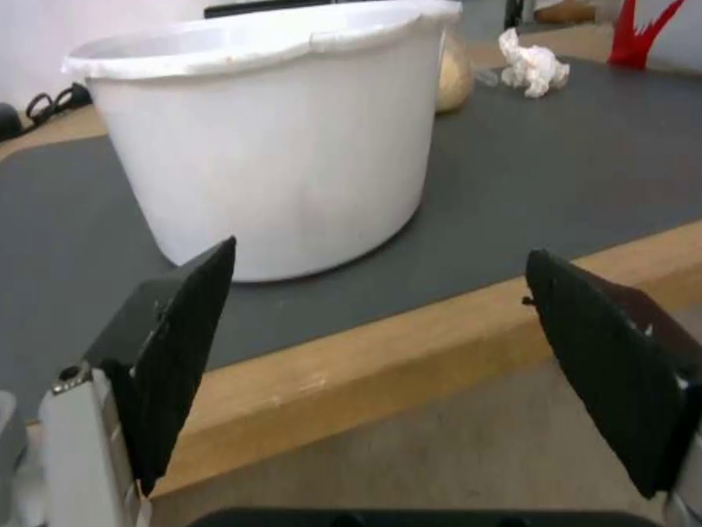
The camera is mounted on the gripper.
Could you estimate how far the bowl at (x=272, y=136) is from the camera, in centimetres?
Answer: 16 cm.
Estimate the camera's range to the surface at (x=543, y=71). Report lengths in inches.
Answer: 17 in.
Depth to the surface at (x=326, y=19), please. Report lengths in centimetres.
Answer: 32 cm.
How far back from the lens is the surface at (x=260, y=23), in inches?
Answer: 13 in.
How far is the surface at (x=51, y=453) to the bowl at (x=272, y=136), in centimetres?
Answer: 12 cm.
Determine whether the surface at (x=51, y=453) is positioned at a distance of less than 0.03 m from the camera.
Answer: No.
